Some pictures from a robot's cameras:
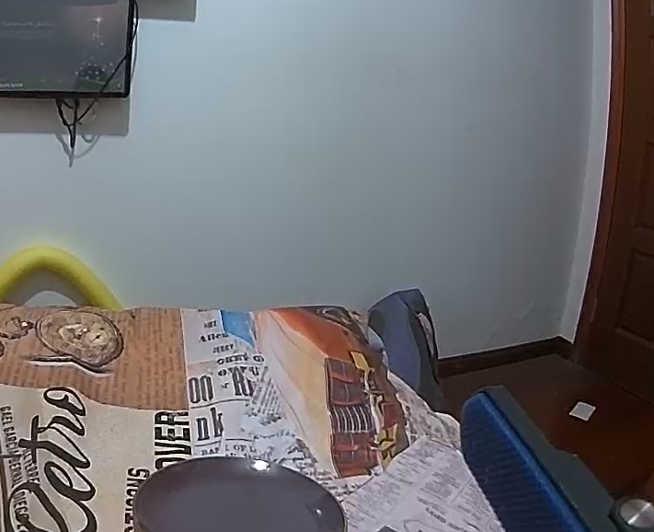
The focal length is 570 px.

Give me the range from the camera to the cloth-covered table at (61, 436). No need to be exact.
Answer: 0.5m, roughly.
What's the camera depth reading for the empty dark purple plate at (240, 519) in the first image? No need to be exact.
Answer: Somewhere near 0.5m.
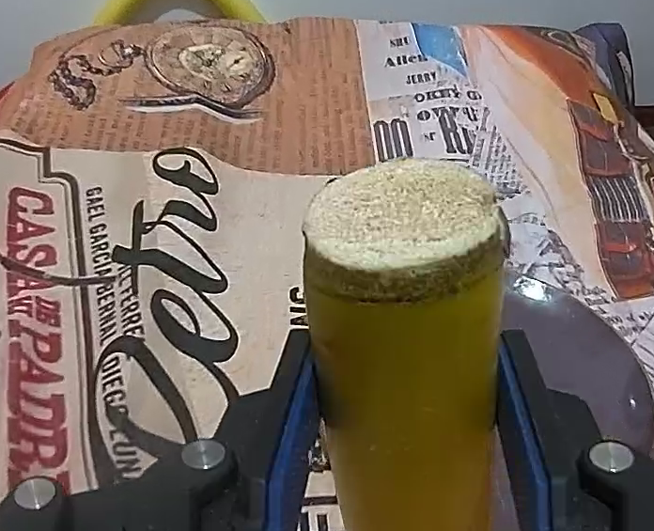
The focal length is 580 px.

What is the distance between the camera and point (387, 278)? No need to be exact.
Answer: The camera is 0.1m from point (387, 278).
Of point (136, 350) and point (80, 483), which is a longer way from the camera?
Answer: Point (136, 350) is the farther one.
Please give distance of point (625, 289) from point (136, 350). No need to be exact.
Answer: roughly 0.3m
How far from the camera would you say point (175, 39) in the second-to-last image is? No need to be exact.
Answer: About 1.4m.
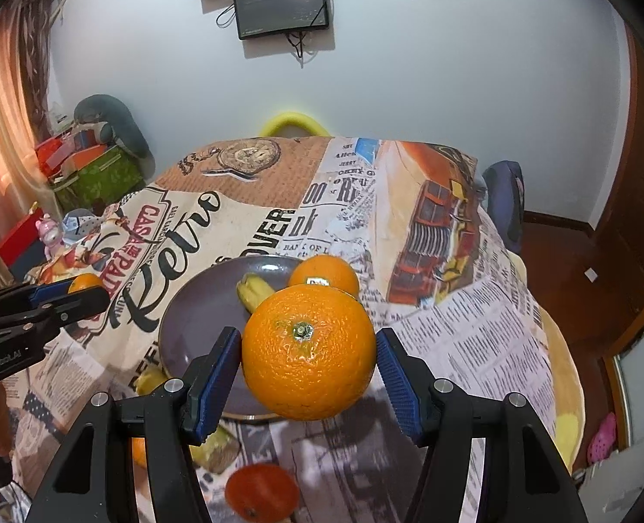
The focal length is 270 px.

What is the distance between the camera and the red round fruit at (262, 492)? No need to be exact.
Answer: 0.1m from the camera.
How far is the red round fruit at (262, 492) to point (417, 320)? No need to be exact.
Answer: The distance is about 0.2m.
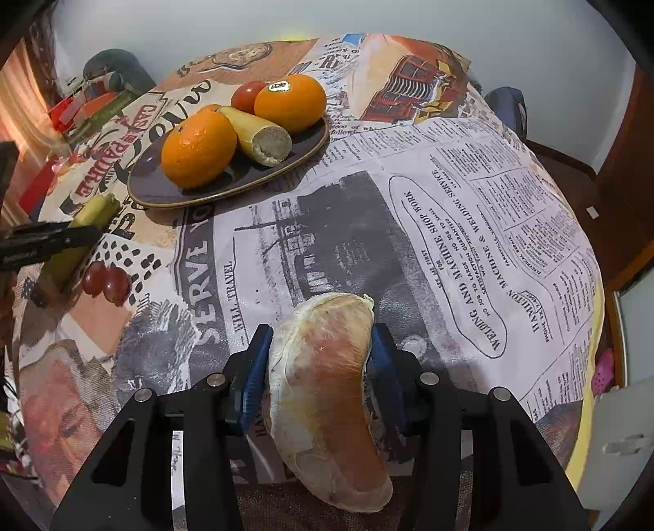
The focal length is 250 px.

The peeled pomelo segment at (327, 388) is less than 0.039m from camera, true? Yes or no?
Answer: No
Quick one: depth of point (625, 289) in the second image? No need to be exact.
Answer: I'd estimate 0.4m.
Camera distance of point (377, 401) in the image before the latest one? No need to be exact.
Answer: Its depth is about 0.2m.
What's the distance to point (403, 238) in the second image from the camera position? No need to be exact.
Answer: 0.1m from the camera.
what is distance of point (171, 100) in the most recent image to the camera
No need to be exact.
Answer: That's 0.3m.
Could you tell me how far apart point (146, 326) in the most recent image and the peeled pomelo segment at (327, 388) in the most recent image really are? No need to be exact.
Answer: approx 0.1m
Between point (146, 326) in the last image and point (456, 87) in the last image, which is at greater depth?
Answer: The farther one is point (456, 87) in the last image.
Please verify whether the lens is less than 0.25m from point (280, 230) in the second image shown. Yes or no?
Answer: No
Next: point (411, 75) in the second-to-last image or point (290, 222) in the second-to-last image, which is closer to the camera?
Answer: Point (290, 222) in the second-to-last image is the nearer one.
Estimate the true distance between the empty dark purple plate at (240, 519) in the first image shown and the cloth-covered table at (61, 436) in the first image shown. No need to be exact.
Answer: 0.2m or so.
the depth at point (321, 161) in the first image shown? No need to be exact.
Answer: Somewhere near 1.7m.
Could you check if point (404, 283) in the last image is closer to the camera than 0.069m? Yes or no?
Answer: No
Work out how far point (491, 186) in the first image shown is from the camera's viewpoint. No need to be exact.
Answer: I'd estimate 2.0m.
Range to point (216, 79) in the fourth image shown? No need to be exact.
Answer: Roughly 0.3m from the viewpoint.
